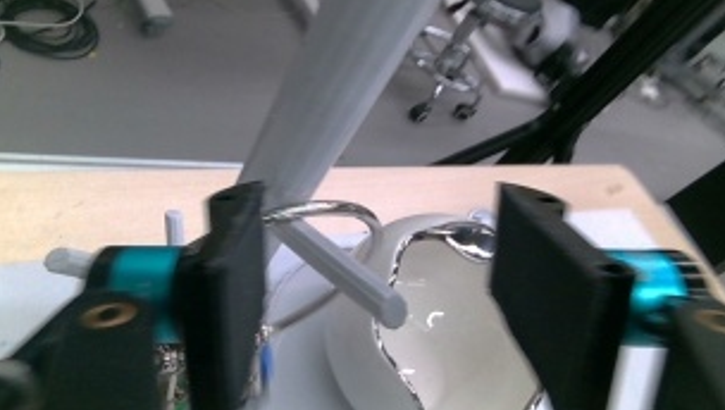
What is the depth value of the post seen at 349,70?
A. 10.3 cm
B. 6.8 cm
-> A
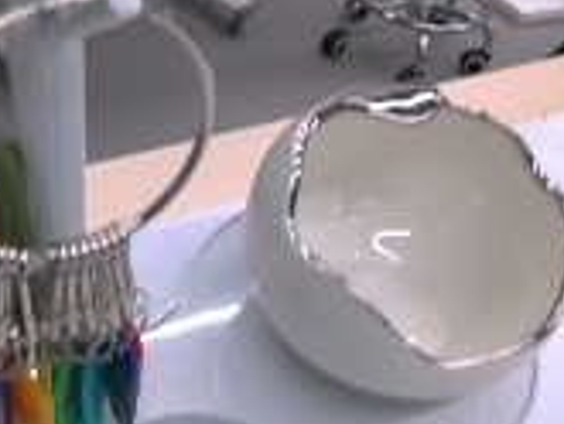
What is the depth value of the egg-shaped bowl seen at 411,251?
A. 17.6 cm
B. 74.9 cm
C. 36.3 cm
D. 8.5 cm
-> C
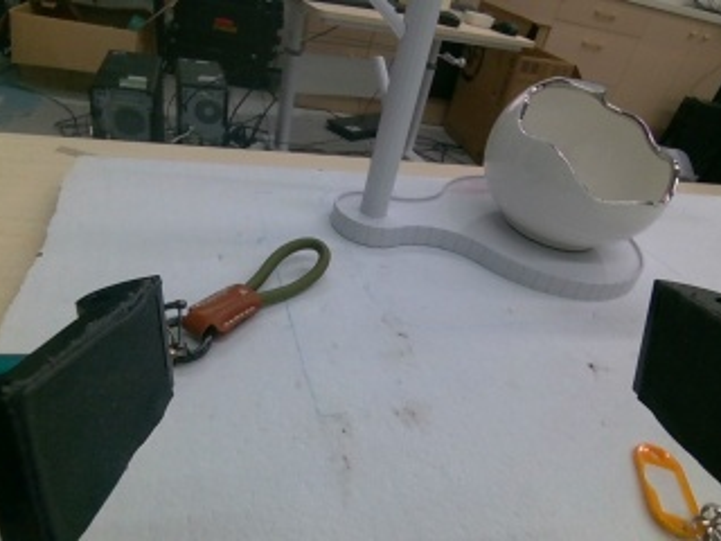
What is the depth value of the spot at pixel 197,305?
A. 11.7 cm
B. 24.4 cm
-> B
